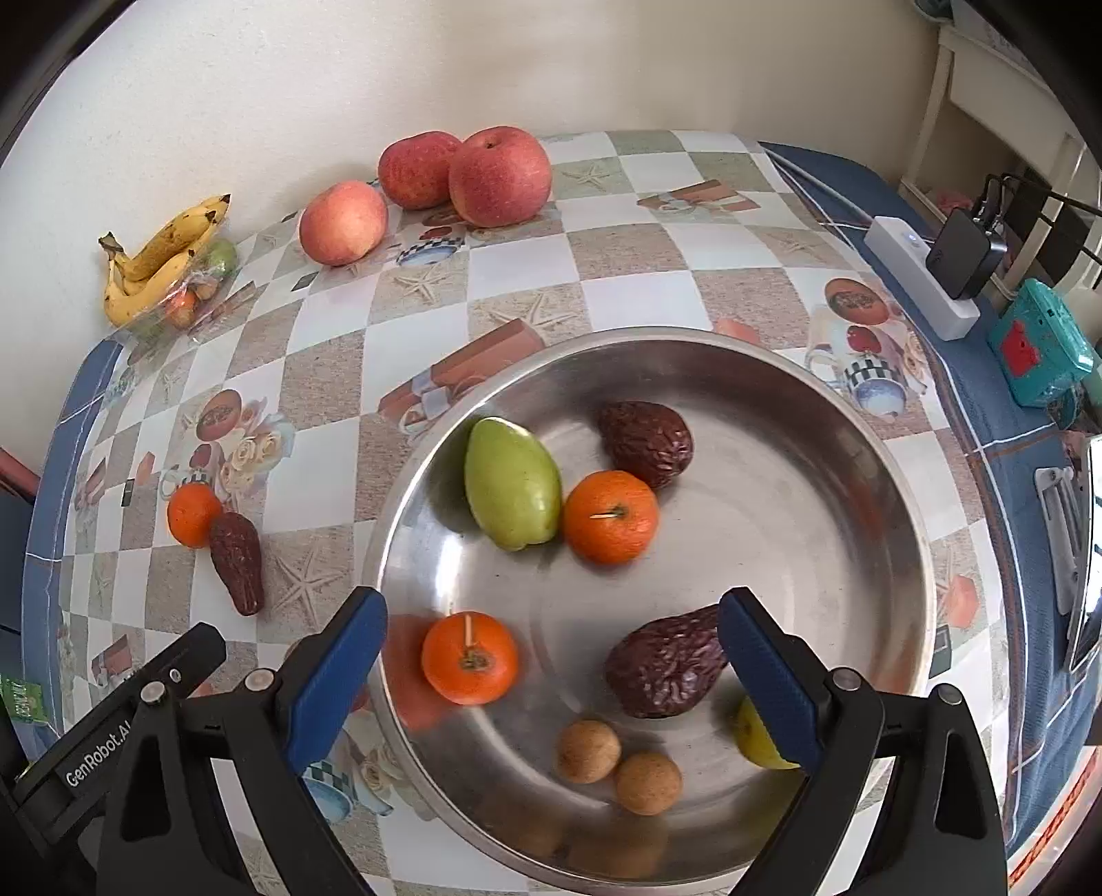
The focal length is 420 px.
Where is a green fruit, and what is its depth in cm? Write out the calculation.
Pixel: (510, 477)
Opposite edges: (512, 423), (512, 551)
Span in the image = 551 - 423 = 128 px
Actual span ≈ 4.9 cm
Distance from the camera = focal length × actual span / span in the image = 420 × 4.9 / 128 = 16.1 cm
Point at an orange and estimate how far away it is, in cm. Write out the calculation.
Pixel: (610, 515)
Opposite edges: (584, 558), (635, 476)
Span in the image = √((635 - 584)² + (558 - 476)²) = 97 px
Actual span ≈ 3.6 cm
Distance from the camera = focal length × actual span / span in the image = 420 × 3.6 / 97 = 15.6 cm
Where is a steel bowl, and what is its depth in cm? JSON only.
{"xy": [790, 502], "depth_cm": 16.9}
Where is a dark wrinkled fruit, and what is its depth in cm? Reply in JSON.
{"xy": [671, 661], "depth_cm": 12.6}
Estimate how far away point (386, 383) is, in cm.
21.7
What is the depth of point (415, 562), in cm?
16.1
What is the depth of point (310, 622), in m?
0.173
